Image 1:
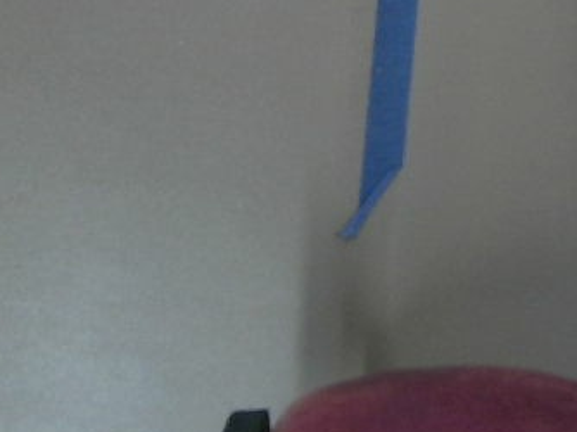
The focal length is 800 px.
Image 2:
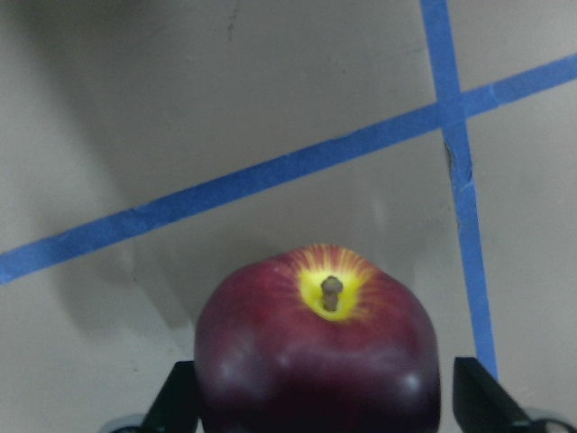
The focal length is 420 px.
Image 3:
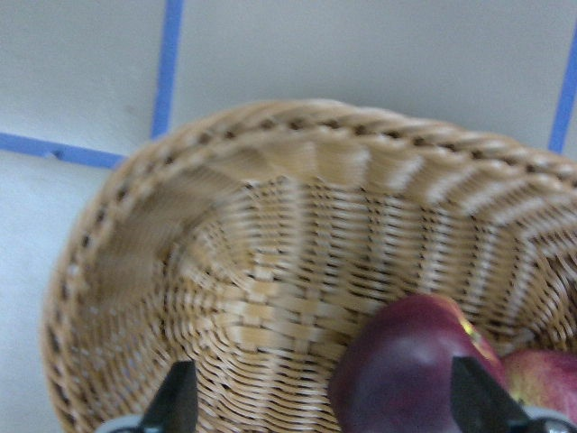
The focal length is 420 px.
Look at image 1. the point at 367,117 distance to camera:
19 centimeters.
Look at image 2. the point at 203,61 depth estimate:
13 centimeters.
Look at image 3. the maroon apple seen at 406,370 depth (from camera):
20 centimeters.
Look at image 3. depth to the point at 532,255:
25 centimeters.
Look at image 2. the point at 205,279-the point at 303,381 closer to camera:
The point at 303,381.
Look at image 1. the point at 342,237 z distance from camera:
19 centimeters.
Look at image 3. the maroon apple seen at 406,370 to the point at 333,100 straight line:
15 centimeters.
